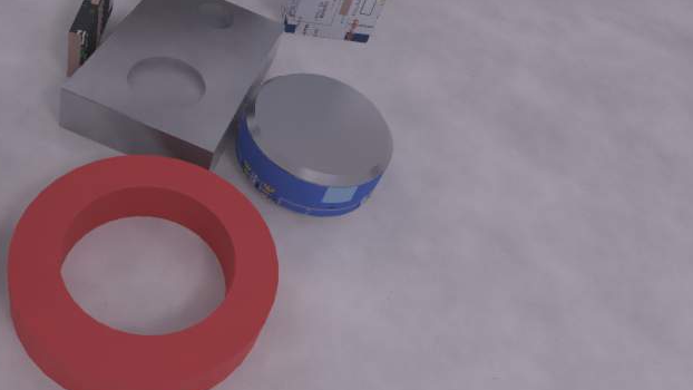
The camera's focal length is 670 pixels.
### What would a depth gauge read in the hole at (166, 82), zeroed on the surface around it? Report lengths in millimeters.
5

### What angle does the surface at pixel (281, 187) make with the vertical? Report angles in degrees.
0

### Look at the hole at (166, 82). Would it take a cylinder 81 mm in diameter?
No.

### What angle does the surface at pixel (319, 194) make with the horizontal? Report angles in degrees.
90

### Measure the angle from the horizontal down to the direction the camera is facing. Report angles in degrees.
46

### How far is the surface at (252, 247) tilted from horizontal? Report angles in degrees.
0

